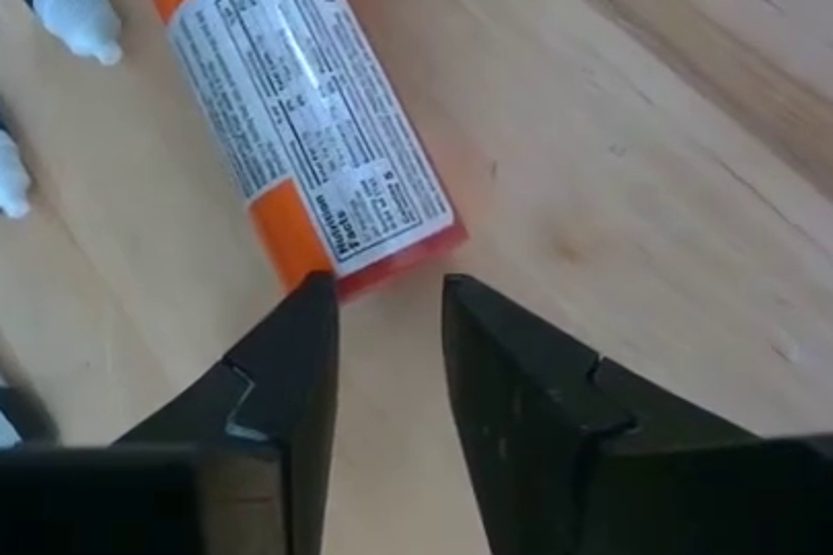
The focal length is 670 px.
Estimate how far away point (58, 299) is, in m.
0.167
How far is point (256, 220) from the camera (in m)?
0.112
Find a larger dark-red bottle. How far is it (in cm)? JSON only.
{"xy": [350, 206], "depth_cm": 10.4}
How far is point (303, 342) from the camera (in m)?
0.081
